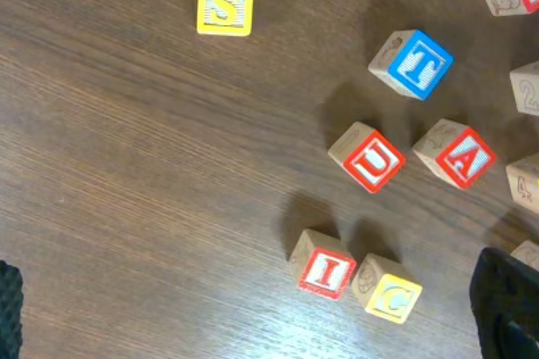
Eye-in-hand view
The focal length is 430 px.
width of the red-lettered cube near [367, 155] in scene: 3.9 centimeters.
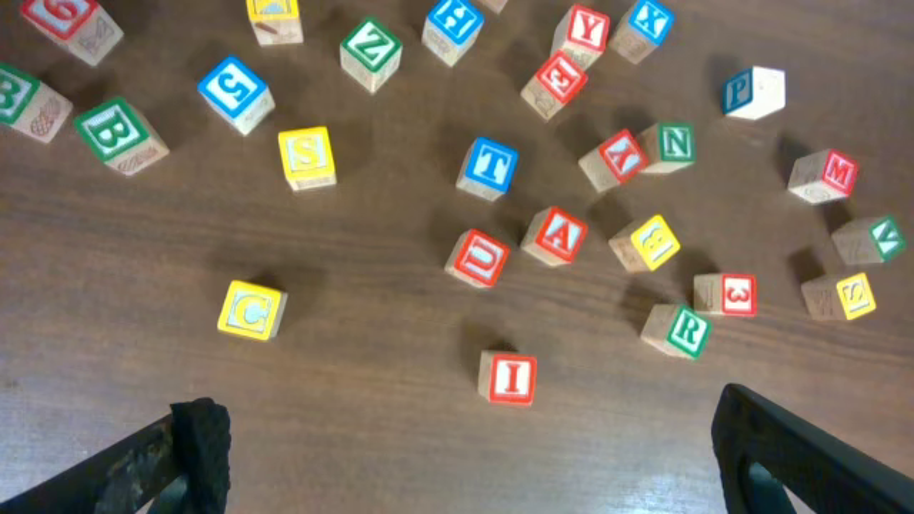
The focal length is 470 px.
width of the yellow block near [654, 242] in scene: 3.0 centimeters.
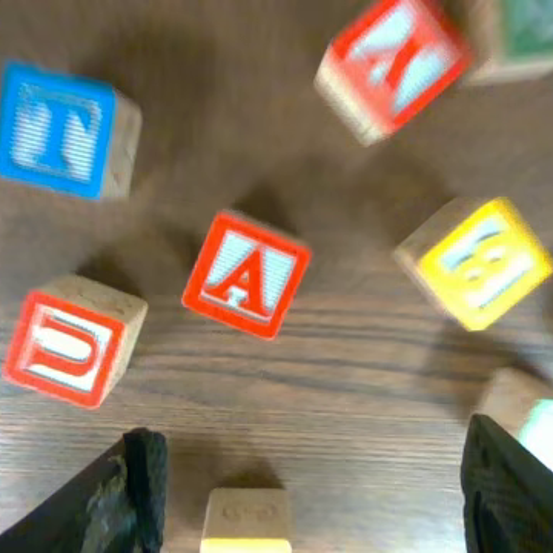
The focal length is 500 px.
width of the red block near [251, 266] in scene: 2.9 centimeters.
